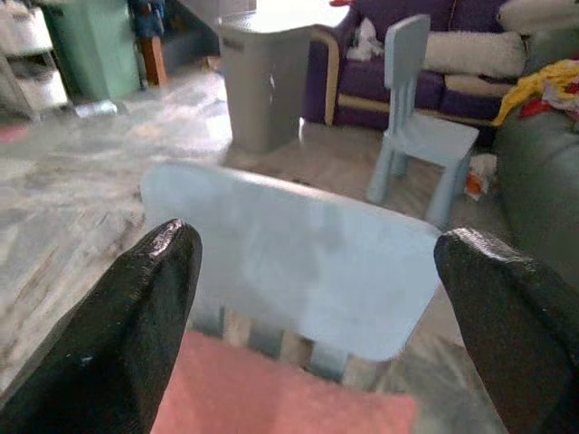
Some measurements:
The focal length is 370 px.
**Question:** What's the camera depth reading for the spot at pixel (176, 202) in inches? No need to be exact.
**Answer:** approximately 18 in

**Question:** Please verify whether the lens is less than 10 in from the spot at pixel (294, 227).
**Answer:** no

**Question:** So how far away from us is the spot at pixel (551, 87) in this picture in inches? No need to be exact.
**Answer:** approximately 48 in

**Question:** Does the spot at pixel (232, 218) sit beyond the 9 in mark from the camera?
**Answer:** yes

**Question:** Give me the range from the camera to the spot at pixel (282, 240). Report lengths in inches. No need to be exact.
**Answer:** approximately 17 in

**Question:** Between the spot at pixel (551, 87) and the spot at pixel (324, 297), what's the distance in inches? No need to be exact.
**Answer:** approximately 49 in

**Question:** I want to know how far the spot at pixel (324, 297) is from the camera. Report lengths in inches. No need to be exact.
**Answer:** approximately 17 in

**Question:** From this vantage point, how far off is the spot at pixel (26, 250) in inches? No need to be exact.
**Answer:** approximately 49 in

